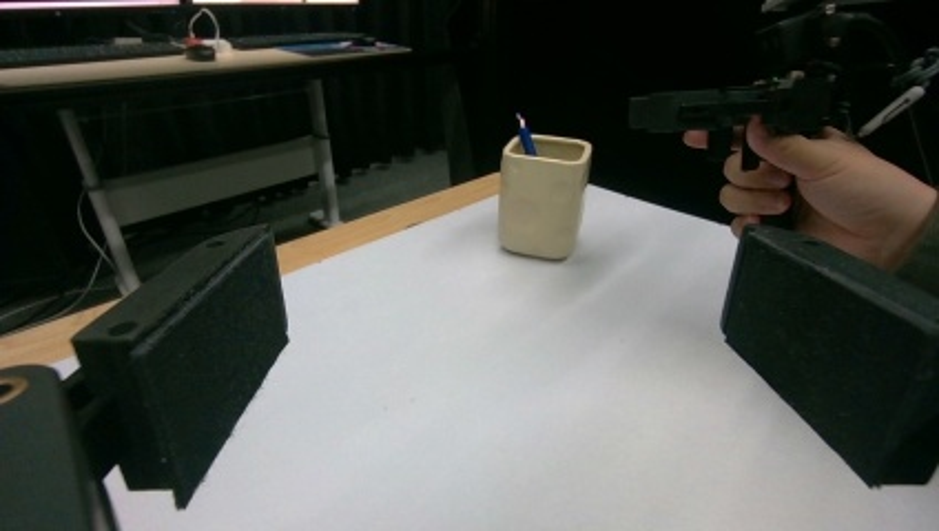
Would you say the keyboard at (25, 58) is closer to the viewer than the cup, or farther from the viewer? Farther
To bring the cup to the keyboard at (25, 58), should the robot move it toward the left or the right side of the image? Left
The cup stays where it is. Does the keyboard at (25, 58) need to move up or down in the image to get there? Down
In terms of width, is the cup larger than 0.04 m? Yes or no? Yes
